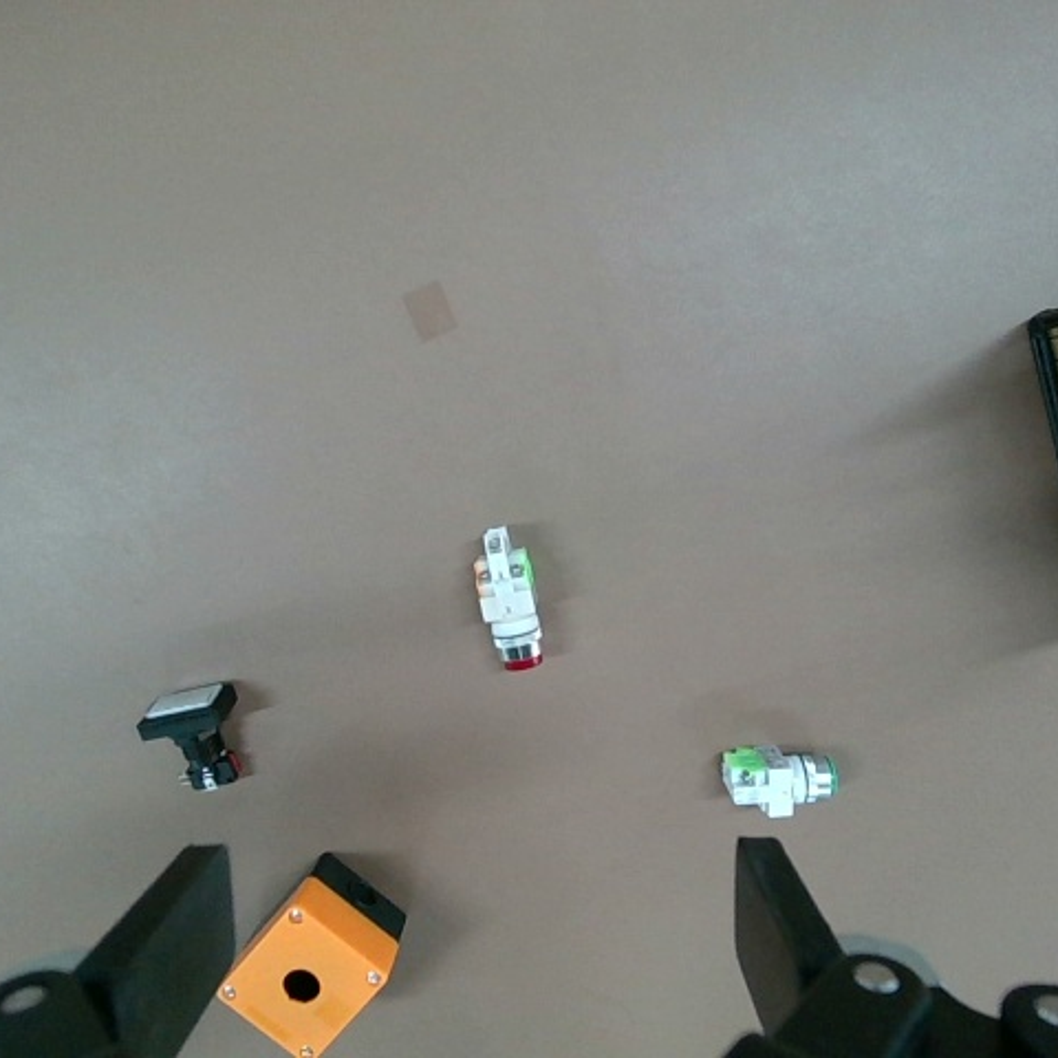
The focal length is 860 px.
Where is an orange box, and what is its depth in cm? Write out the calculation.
Pixel: (311, 966)
Edges: (267, 920), (368, 1001)
Apparent size = √((368 − 267)² + (1001 − 920)²) = 129 px
Physical size ≈ 7.6 cm
Distance = focal length × physical size ÷ apparent size = 860 × 7.6 ÷ 129 = 50.7 cm
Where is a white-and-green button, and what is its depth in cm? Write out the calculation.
Pixel: (779, 779)
Edges: (724, 782), (838, 782)
Apparent size = 838 − 724 = 114 px
Physical size ≈ 6.8 cm
Distance = focal length × physical size ÷ apparent size = 860 × 6.8 ÷ 114 = 51.3 cm
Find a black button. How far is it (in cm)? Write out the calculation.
Pixel: (195, 732)
Edges: (186, 689), (189, 786)
Apparent size = √((189 − 186)² + (786 − 689)²) = 97 px
Physical size ≈ 6.2 cm
Distance = focal length × physical size ÷ apparent size = 860 × 6.2 ÷ 97 = 55.0 cm
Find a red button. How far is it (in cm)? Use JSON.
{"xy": [510, 600], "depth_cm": 48.4}
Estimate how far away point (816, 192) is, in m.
0.482
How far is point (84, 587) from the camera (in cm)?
52.7
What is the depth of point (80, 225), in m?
0.493
